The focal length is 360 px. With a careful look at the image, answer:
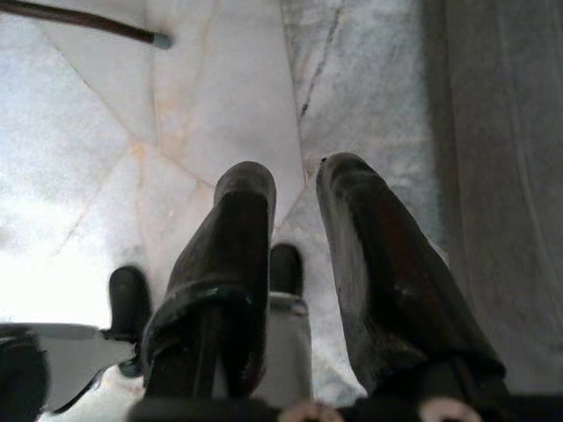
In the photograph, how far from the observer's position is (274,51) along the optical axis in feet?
2.130

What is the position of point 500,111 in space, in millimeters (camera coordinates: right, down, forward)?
(198, -87, 323)

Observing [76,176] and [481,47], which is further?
[76,176]

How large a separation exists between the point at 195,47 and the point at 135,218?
32.9cm

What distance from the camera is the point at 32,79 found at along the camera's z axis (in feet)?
2.157

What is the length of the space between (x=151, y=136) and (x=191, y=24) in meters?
0.217

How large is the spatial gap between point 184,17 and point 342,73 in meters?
0.305

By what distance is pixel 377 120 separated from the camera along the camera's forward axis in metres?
0.646

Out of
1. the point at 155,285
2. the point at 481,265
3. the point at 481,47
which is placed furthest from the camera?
the point at 155,285

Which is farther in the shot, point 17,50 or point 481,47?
point 17,50

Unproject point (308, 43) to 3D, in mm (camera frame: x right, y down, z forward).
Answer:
(50, -297, 650)

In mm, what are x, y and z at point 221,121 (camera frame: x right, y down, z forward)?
(-107, -154, 648)

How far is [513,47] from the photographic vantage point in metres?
0.302

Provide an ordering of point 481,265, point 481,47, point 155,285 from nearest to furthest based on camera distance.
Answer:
point 481,47
point 481,265
point 155,285

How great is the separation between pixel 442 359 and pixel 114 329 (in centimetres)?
64.4

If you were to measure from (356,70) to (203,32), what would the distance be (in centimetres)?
28.5

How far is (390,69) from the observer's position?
64.8 centimetres

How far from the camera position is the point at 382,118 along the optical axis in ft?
2.121

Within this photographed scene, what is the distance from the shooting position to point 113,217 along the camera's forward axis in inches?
25.62

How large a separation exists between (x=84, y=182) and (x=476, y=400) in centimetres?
71.1

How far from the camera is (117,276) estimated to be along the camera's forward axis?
63.7 centimetres

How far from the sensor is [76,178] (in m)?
0.654

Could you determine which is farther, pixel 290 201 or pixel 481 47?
pixel 290 201
